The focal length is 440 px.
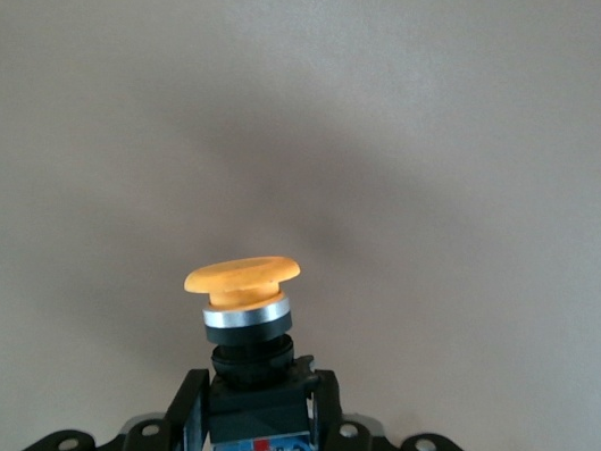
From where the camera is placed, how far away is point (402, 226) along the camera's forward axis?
0.36 m

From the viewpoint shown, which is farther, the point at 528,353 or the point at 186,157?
the point at 528,353

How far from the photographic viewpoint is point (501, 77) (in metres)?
0.33

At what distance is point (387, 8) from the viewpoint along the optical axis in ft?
1.03

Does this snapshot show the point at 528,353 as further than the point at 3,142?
Yes

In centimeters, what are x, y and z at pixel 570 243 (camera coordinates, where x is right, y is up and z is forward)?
(22.1, -1.5, 36.1)

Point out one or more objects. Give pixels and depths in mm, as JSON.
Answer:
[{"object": "orange cap", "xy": [242, 280], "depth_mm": 148}]

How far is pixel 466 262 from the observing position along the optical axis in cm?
37.0

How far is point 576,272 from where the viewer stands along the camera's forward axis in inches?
14.49

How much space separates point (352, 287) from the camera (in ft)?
1.25

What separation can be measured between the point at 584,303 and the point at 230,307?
35.4 cm

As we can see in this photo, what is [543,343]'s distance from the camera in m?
0.39

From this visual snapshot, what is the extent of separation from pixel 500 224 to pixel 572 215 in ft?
0.18

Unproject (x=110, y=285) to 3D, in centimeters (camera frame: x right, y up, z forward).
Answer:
(-17.2, -5.5, 39.3)

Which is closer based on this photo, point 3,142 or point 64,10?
point 64,10

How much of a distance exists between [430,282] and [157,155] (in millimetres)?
251

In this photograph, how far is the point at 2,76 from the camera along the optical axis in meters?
0.34

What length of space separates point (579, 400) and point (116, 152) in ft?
1.54
